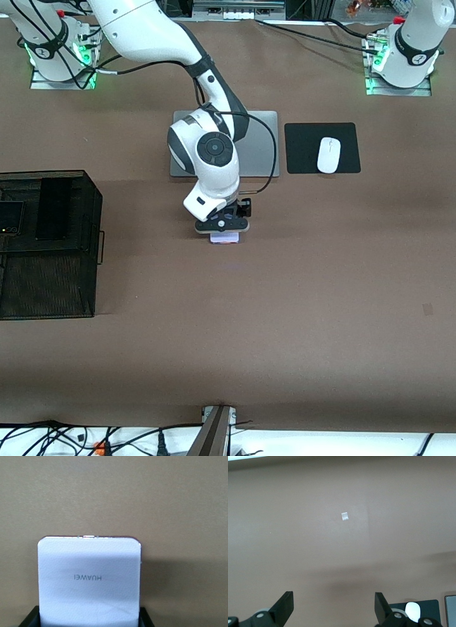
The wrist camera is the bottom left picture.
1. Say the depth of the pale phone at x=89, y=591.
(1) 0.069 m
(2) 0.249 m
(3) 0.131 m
3
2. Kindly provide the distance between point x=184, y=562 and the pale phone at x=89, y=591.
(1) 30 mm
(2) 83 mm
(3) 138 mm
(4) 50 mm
2
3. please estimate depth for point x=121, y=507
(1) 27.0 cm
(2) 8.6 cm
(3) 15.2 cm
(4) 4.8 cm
3
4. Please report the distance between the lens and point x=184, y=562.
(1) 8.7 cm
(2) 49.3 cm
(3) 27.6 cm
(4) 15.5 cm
4
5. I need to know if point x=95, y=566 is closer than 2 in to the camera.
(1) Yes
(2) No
2
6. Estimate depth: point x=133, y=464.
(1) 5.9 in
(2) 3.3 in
1
